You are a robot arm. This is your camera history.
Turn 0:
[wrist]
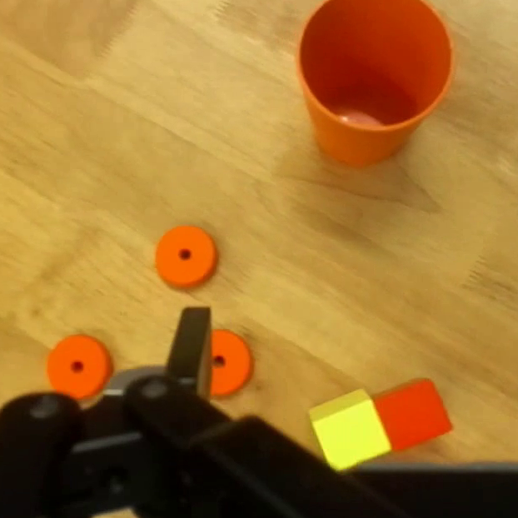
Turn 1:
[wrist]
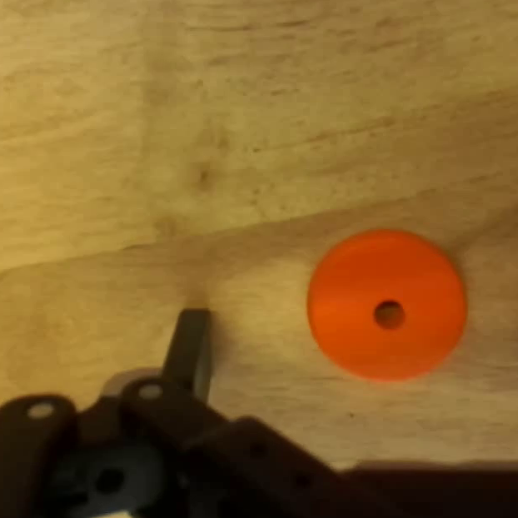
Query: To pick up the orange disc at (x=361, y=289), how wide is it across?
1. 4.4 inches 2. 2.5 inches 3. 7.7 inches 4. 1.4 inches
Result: 4. 1.4 inches
